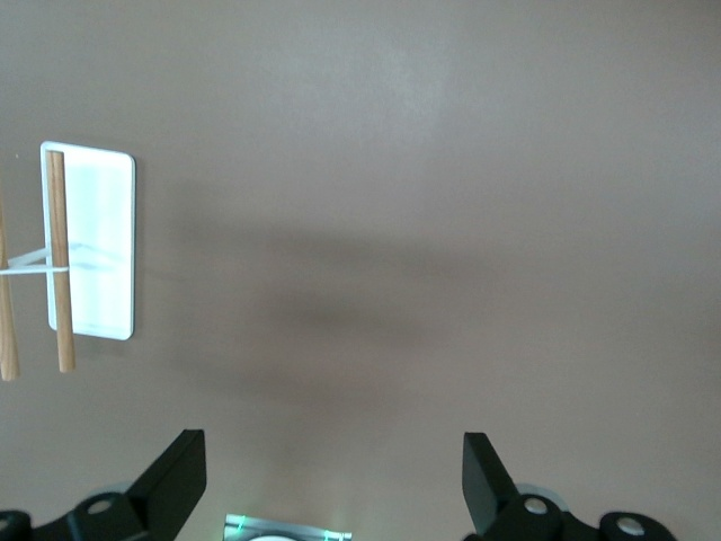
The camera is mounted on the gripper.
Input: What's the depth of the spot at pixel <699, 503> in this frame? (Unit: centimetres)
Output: 65.4cm.
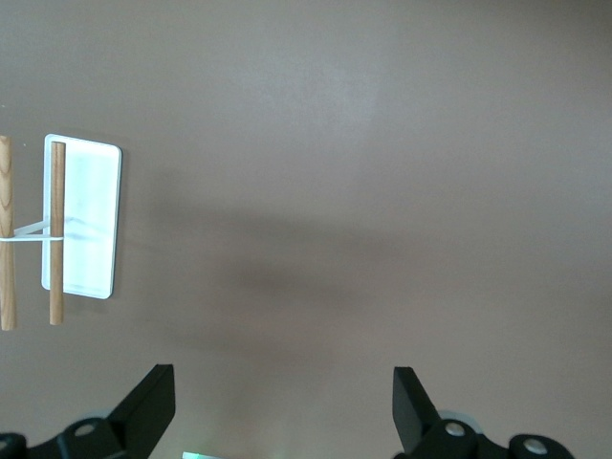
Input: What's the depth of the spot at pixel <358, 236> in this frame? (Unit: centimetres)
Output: 56.3cm.
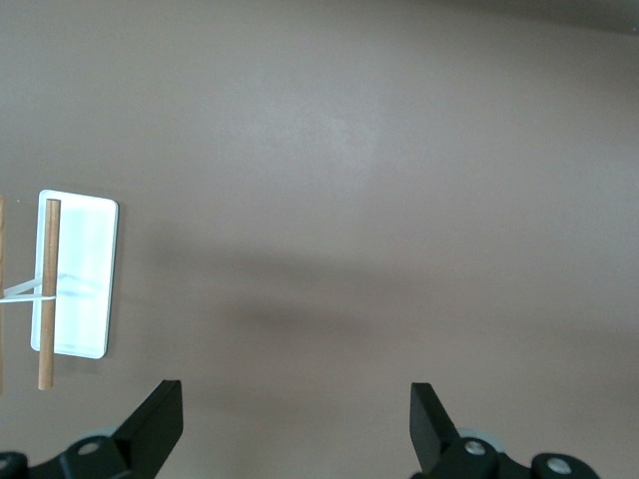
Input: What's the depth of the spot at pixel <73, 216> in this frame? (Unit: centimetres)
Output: 54.0cm.
